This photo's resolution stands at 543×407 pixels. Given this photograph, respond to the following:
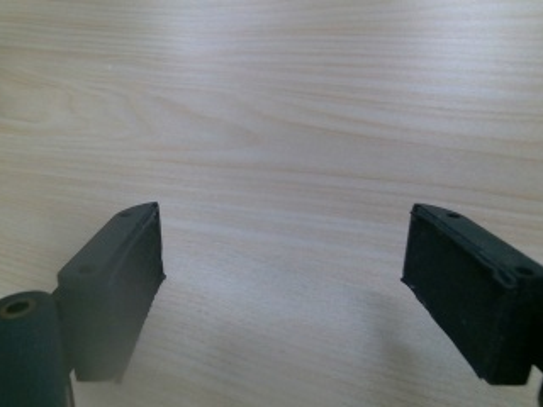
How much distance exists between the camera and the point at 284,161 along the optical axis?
16.5 centimetres

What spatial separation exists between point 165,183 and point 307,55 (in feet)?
0.343

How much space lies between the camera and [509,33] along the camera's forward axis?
192mm

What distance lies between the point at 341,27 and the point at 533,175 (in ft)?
0.406

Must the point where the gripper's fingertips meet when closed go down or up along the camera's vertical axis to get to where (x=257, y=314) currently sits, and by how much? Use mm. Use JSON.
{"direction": "down", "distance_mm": 33}

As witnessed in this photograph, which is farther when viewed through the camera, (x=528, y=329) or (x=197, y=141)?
(x=197, y=141)

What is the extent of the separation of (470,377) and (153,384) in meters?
0.101

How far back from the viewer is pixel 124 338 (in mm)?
75

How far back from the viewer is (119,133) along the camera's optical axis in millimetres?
185

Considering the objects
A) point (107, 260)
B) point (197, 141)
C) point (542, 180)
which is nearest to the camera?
point (107, 260)

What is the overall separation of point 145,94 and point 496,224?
0.579 feet

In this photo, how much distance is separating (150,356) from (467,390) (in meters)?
0.102

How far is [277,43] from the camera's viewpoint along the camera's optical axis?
209 mm

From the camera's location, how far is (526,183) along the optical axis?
14.7cm

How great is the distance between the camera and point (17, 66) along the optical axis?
227 millimetres

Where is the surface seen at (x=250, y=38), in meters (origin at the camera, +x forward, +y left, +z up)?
(0.214, 0.013, 0.097)

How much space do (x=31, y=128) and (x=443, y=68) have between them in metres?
0.218

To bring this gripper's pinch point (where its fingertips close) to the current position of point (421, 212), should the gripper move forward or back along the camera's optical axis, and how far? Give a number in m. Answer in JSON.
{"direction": "back", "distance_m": 0.019}

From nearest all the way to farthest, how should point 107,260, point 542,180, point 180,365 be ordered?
point 107,260 → point 180,365 → point 542,180

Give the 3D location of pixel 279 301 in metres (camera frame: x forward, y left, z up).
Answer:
(0.133, -0.003, -0.035)

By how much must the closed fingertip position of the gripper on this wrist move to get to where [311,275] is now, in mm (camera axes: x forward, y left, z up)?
(24, -12, -20)

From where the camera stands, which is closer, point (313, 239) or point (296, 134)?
point (313, 239)

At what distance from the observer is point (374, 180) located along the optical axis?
15.5 cm

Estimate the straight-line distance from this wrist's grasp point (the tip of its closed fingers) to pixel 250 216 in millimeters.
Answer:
41

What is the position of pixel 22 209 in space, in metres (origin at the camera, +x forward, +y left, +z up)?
(0.166, 0.117, -0.003)

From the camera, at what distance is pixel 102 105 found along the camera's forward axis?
0.197 meters
